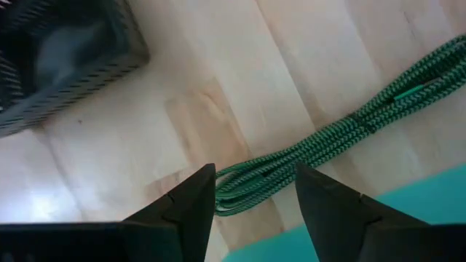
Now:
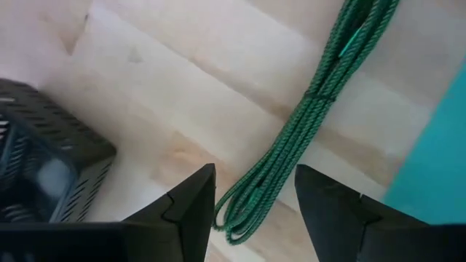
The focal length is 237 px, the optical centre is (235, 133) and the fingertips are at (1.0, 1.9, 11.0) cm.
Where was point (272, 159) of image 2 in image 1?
[285, 159]
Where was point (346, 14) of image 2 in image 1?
[417, 70]
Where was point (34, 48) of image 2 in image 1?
out of view
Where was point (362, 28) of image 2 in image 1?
[428, 85]
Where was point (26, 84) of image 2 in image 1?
out of view
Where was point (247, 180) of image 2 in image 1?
[252, 165]
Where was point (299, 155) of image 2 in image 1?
[315, 165]
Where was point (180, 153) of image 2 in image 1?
[206, 98]
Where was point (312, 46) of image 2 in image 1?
[377, 78]
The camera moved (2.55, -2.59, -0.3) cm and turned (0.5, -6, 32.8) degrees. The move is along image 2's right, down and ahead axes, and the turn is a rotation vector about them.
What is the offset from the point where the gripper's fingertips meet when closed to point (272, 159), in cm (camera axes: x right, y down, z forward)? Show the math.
In image 1: (285, 159)
Lens distortion: small
Corrected for the turn = (285, 159) rotated by (-0.5, 6, -32.8) degrees = (317, 123)
Shift in x = 317 - 272 = 45 px
Pixels from centre = 317 - 235 = 82 px
Depth = (focal length * move right - pixels from centre * move ahead) / shift = (237 * 2.55 - 82 * (-0.3)) / 45 = (604.35 - (-24.6)) / 45 = 628.95 / 45 = 14.0 cm
Right of the camera = (x - centre x) * depth / focal length = (272 - 235) * 14.0 / 237 = 2.2 cm
Down from the camera = (y - centre y) * depth / focal length = (159 - 133) * 14.0 / 237 = 1.5 cm
From the fingertips = (right, down, depth) - fingertips = (2.2, 1.5, 14.0) - (1.0, 1.9, 11.0) = (1.2, -0.4, 3.0) cm
If I closed now, would that point be between the fingertips? no
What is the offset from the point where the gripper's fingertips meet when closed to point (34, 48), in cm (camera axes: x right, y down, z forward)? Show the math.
In image 1: out of view, so can't triangulate
Estimated depth ≈ 17.4 cm
Right of the camera ≈ -15.0 cm
Down from the camera ≈ -6.4 cm
From the fingertips = (right, down, depth) - fingertips = (-15.0, -6.4, 17.4) - (1.0, 1.9, 11.0) = (-16.0, -8.3, 6.4) cm
If I closed now, would that point be between the fingertips? no
